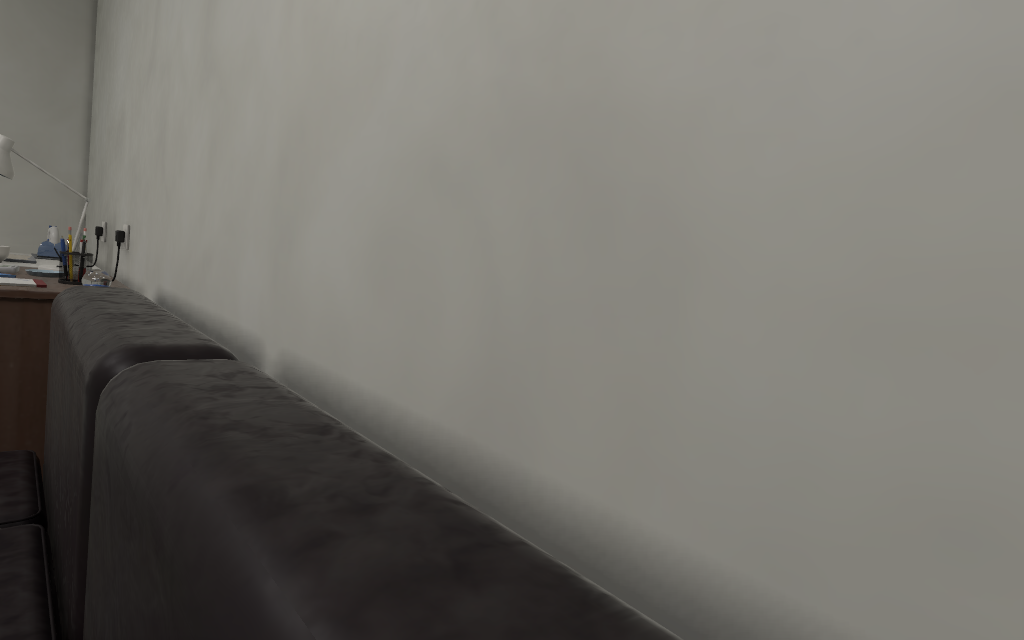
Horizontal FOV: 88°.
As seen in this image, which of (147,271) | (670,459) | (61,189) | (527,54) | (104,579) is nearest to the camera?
(670,459)

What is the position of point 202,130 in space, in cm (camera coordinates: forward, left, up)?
(114.4, 66.5, 40.7)

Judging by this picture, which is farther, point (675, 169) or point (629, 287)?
point (629, 287)

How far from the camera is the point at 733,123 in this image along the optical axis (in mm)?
303

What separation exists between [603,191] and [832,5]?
15.6 centimetres

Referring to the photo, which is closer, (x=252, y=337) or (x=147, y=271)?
(x=252, y=337)

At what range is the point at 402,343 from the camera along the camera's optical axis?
54.6 centimetres

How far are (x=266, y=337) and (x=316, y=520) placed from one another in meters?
0.578

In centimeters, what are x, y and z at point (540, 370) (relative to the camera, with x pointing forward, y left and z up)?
(40.5, -2.2, -3.8)

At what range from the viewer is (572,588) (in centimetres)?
28.7

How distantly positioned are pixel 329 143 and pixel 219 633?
572mm

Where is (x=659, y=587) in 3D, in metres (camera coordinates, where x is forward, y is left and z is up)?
(0.327, -0.091, -0.165)

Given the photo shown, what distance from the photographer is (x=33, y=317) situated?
1416mm

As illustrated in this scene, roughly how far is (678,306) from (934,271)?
0.124 m

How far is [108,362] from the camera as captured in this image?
71.0 centimetres

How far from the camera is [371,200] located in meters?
0.602

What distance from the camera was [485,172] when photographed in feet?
1.506

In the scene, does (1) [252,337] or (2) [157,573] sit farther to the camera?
(1) [252,337]

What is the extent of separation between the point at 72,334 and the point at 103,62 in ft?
7.377

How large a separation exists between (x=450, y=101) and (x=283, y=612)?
16.74 inches

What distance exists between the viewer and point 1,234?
2.590 metres

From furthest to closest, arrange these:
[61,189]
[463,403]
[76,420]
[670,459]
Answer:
1. [61,189]
2. [76,420]
3. [463,403]
4. [670,459]

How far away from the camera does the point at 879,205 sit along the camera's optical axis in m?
0.251
